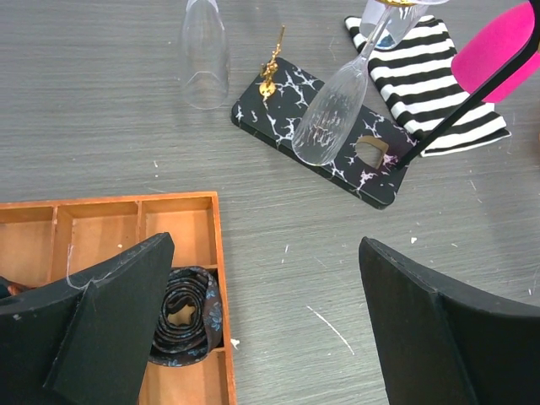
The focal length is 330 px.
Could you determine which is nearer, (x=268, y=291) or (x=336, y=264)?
(x=268, y=291)

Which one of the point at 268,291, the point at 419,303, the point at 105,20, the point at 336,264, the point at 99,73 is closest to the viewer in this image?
the point at 419,303

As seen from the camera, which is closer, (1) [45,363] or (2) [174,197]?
(1) [45,363]

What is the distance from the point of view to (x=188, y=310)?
36.8 cm

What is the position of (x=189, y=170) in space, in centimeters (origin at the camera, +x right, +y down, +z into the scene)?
(-10.8, -4.4, 44.1)

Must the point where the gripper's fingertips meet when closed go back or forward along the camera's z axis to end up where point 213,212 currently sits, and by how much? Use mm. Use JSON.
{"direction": "forward", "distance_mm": 227}

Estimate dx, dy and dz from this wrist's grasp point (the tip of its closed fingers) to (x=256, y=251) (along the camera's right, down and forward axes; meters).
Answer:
(-0.015, 0.042, 0.269)

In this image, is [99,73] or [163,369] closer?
[163,369]

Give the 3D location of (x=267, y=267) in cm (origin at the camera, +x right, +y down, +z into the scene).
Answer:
(-0.4, 7.9, 41.2)

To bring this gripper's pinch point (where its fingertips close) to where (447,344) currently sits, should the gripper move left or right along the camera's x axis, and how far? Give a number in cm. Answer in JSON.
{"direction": "right", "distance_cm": 4.4}

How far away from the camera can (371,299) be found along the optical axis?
0.13m

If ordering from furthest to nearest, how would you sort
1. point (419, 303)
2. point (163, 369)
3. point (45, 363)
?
point (163, 369), point (419, 303), point (45, 363)

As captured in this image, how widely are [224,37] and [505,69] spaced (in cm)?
26.6

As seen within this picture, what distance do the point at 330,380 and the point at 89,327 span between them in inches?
14.27

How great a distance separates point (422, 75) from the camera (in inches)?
22.49

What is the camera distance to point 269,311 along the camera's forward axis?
15.51 inches

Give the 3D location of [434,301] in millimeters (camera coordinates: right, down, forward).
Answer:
(41, 24, 82)

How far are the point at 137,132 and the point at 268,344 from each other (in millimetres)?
324

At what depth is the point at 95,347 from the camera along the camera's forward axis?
8.4cm

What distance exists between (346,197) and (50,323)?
1.416ft

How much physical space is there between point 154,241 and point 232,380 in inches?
9.66

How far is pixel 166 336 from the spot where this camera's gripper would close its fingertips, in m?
0.24

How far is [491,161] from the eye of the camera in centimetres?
54.2

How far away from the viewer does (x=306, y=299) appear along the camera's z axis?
40.7 cm

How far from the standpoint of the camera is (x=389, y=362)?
11.2 cm

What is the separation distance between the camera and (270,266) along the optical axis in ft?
1.36

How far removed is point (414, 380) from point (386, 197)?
1.273ft
